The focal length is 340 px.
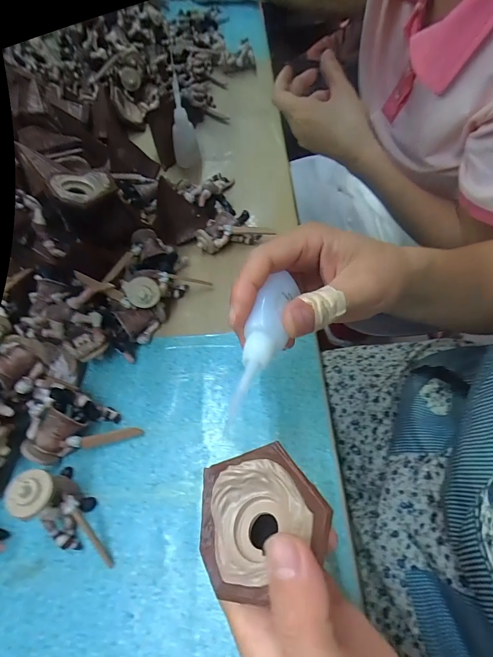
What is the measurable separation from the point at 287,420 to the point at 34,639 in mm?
217

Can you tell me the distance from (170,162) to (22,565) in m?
0.45

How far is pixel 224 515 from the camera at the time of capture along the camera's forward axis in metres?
0.17

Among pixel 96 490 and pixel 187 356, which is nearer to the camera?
pixel 96 490

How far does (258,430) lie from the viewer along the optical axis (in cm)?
27.4

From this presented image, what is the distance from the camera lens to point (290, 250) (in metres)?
0.20

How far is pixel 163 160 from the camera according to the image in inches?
17.90

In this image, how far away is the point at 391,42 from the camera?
399 mm

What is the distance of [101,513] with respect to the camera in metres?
0.25

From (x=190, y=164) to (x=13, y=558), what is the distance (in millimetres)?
443

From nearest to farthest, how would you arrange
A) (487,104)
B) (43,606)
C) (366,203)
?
(43,606) → (487,104) → (366,203)

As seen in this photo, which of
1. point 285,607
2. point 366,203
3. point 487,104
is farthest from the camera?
point 366,203

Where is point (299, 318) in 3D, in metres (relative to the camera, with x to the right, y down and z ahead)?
(0.029, -0.005, 0.186)

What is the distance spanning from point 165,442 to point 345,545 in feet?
0.49

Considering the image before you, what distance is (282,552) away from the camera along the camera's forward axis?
0.13m

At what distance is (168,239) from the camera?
0.38 m

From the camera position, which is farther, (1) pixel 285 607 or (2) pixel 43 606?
(2) pixel 43 606

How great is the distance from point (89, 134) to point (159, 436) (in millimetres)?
386

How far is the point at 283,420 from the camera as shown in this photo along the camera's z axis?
0.28m

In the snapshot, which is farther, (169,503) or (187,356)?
(187,356)

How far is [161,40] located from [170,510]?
69.3 cm

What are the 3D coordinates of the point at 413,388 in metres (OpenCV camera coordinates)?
(0.200, 0.072, 0.411)

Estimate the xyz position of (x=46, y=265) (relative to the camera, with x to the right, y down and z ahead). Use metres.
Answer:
(-0.192, -0.061, 0.328)
